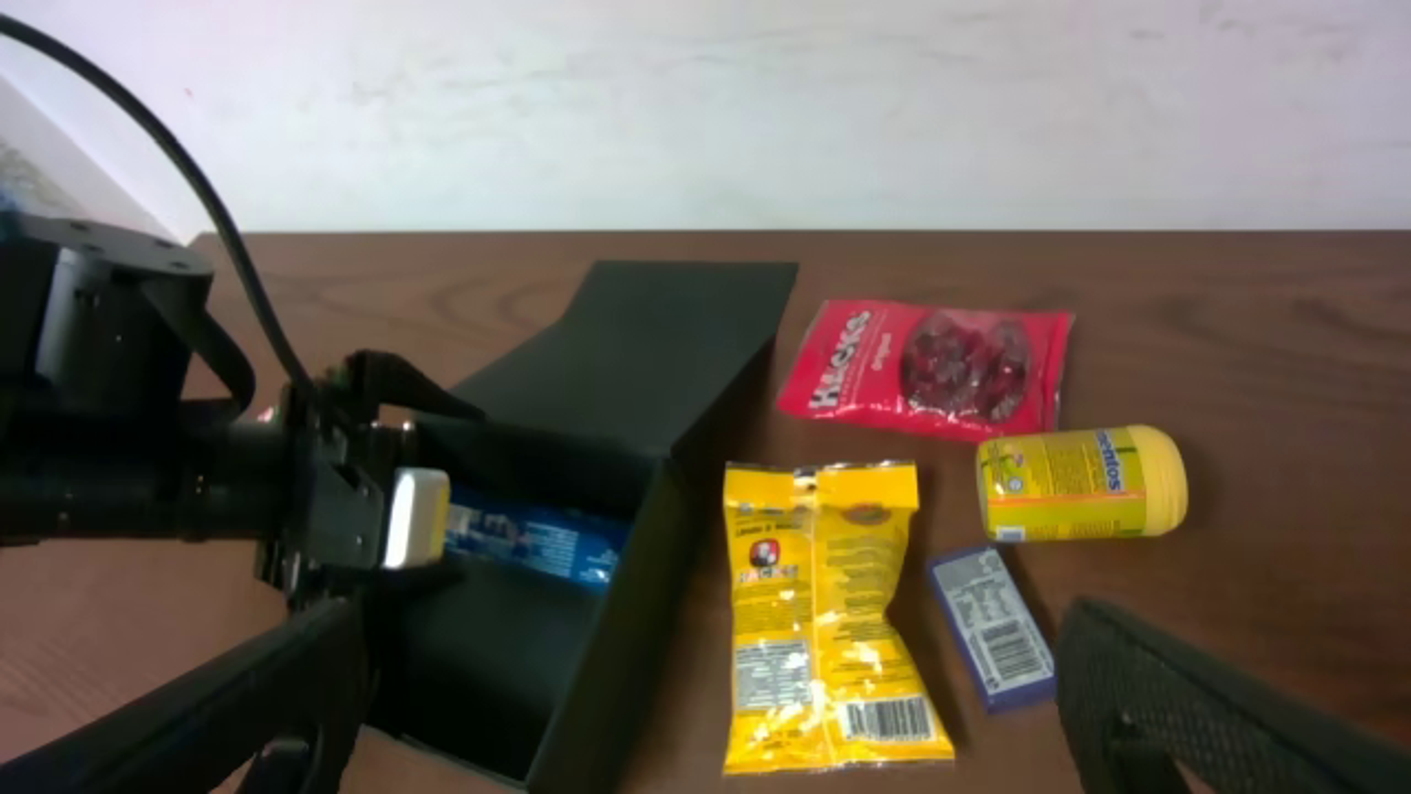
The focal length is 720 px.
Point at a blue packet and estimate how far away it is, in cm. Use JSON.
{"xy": [565, 543], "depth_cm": 43.7}
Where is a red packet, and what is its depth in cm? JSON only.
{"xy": [949, 373], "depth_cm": 44.2}
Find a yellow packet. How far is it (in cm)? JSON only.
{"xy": [834, 709], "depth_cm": 34.4}
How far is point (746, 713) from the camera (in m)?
0.361
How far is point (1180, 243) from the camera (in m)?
0.491
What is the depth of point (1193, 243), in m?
0.487
